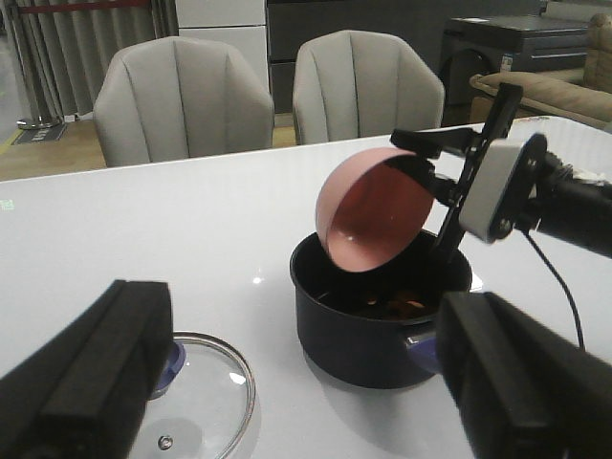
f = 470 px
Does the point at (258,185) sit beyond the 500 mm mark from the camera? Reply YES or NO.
YES
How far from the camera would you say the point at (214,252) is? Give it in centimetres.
63.4 cm
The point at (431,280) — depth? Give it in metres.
0.496 m
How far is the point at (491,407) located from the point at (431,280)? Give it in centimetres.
42.9 cm
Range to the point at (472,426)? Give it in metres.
0.088 m
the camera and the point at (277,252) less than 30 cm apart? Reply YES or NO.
NO
